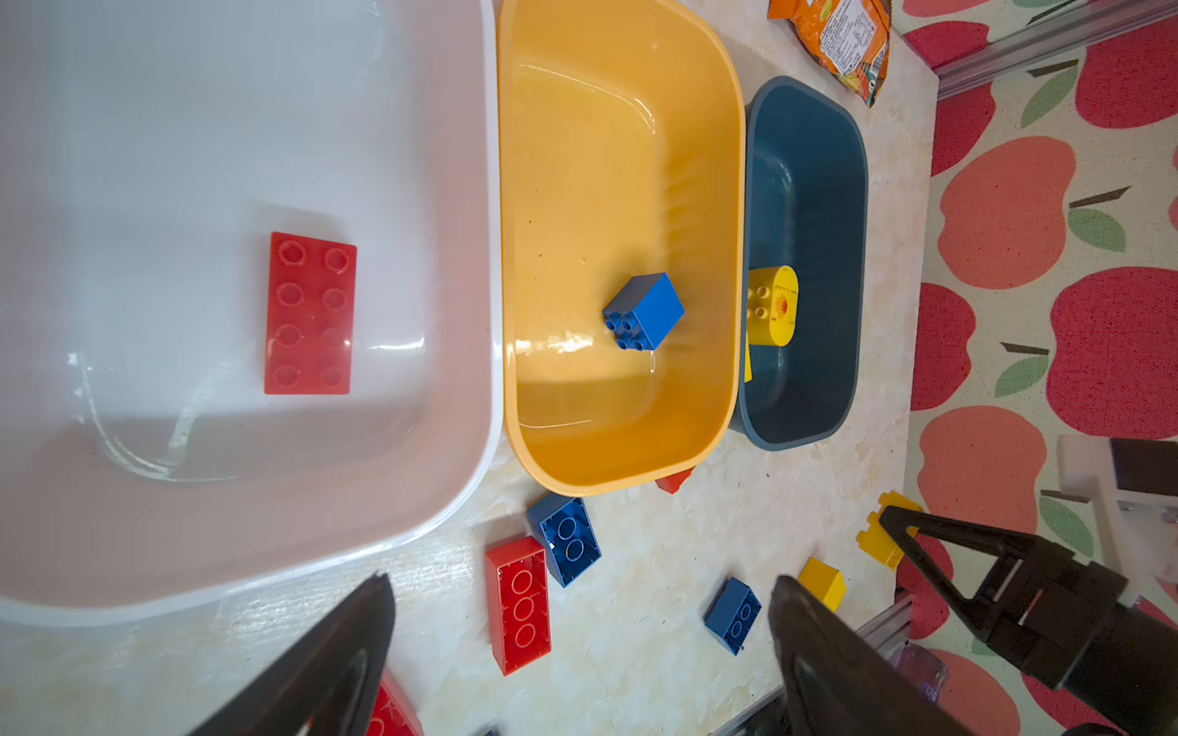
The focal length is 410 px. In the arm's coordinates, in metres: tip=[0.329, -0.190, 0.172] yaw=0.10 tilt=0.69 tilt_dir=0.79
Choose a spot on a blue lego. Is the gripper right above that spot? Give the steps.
Blue lego: pixel (644, 313)
Where the gripper would land: (447, 472)
Error right in the picture ≈ 0.131 m
Error up in the picture ≈ 0.070 m
Picture right, in the arm's axes = (cos(yaw), sin(yaw)) = (cos(0.10), sin(0.10)) = (0.995, 0.100)
Picture up, in the arm's axes = (-sin(yaw), cos(yaw)) = (-0.100, 0.995)
Move = error right × picture right + error up × picture up = 0.131 × (0.995, 0.100) + 0.070 × (-0.100, 0.995) = (0.123, 0.083) m
Target = tip + move = (0.329, -0.190) + (0.123, 0.083) = (0.452, -0.107) m
Distance to move = √(0.123² + 0.083²) = 0.148 m
Lined up (within 0.02 m)? 0.148 ≥ 0.02, so no
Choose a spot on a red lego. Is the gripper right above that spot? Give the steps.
Red lego: pixel (313, 267)
Where the gripper would land: (447, 472)
Error right in the picture ≈ -0.048 m
Error up in the picture ≈ 0.084 m
Picture right, in the arm's axes = (cos(yaw), sin(yaw)) = (cos(0.10), sin(0.10)) = (0.995, 0.100)
Picture up, in the arm's axes = (-sin(yaw), cos(yaw)) = (-0.100, 0.995)
Move = error right × picture right + error up × picture up = -0.048 × (0.995, 0.100) + 0.084 × (-0.100, 0.995) = (-0.056, 0.079) m
Target = tip + move = (0.329, -0.190) + (-0.056, 0.079) = (0.273, -0.111) m
Distance to move = √((-0.056)² + 0.079²) = 0.097 m
Lined up (within 0.02 m)? 0.097 ≥ 0.02, so no
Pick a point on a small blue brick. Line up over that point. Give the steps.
Small blue brick: pixel (734, 611)
Where the gripper would land: (447, 472)
Error right in the picture ≈ 0.253 m
Error up in the picture ≈ -0.169 m
Picture right, in the arm's axes = (cos(yaw), sin(yaw)) = (cos(0.10), sin(0.10)) = (0.995, 0.100)
Picture up, in the arm's axes = (-sin(yaw), cos(yaw)) = (-0.100, 0.995)
Move = error right × picture right + error up × picture up = 0.253 × (0.995, 0.100) + (-0.169) × (-0.100, 0.995) = (0.269, -0.143) m
Target = tip + move = (0.329, -0.190) + (0.269, -0.143) = (0.598, -0.333) m
Distance to move = √(0.269² + (-0.143)²) = 0.305 m
Already lined up (within 0.02 m)? 0.305 ≥ 0.02, so no
